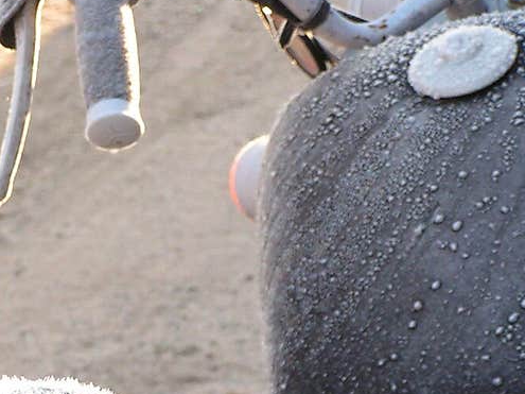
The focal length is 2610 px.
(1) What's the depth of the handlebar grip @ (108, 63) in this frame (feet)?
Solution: 4.8 feet
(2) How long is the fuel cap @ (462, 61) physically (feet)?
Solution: 0.2 feet
